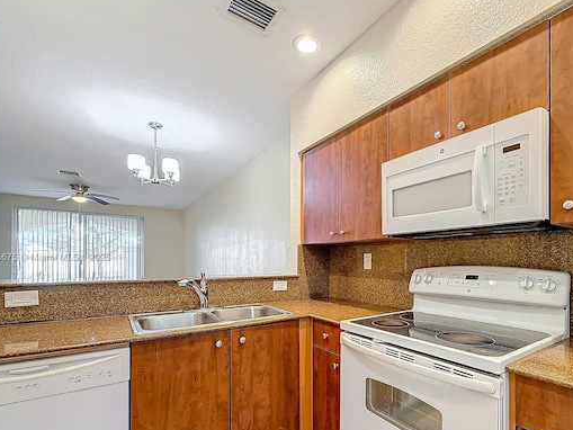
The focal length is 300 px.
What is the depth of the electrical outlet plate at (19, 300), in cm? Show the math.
Edges: (3, 299), (39, 298)
Real size ≈ 18.4 cm
Size in pixels = √((39 - 3)² + (299 - 298)²) = 36 px
Distance from the camera = focal length · real size / size in pixels = 300 · 18.4 / 36 = 153.3 cm
